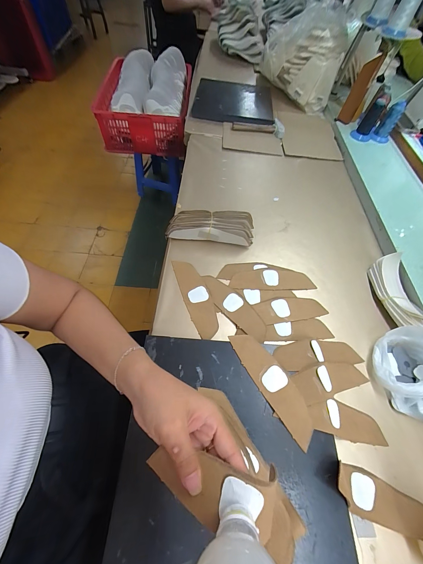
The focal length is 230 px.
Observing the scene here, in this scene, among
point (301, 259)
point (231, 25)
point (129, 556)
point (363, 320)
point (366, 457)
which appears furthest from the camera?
point (231, 25)

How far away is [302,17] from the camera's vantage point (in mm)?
818

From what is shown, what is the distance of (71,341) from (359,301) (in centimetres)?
54.1

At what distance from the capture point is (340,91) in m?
1.001

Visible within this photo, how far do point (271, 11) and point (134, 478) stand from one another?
216.4 centimetres

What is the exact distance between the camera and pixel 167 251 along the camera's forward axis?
532 mm

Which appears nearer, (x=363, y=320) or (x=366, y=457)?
(x=366, y=457)

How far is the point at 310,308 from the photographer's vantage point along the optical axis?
0.482m

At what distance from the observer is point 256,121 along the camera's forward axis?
84.4 cm

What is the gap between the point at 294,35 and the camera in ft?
2.826

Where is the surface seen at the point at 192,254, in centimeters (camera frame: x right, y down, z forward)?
(-4.4, -6.4, 53.5)

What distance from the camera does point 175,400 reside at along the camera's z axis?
0.713 ft

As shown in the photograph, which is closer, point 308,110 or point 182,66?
point 308,110

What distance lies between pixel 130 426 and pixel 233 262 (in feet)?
1.174

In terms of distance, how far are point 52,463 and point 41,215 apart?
1687 millimetres

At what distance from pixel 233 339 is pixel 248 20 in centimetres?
146.4

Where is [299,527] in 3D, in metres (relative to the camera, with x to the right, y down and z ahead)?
(0.106, 0.296, 0.280)

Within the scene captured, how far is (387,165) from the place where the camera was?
2.838ft

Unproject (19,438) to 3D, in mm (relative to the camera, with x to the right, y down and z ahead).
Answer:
(-181, 147, 219)

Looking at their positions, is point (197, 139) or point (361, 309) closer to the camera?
point (361, 309)

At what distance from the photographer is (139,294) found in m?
1.294

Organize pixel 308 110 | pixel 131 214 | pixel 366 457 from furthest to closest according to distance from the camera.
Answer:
pixel 131 214
pixel 308 110
pixel 366 457

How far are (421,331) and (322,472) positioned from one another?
299 millimetres
